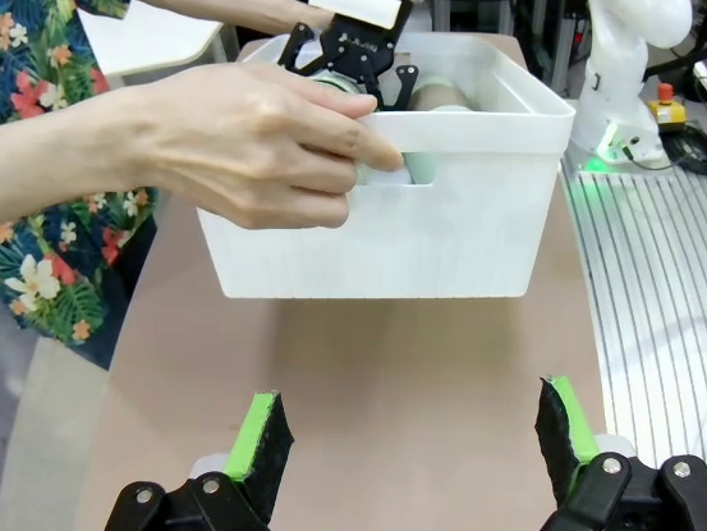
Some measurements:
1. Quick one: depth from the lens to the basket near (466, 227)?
Depth: 32.8 centimeters.
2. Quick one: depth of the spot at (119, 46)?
Depth: 109.9 centimeters.
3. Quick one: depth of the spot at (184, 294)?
Depth: 59.0 centimeters.
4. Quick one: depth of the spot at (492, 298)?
Depth: 54.2 centimeters.
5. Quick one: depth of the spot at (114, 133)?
Depth: 21.3 centimeters.
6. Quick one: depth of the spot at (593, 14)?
Depth: 67.3 centimeters.
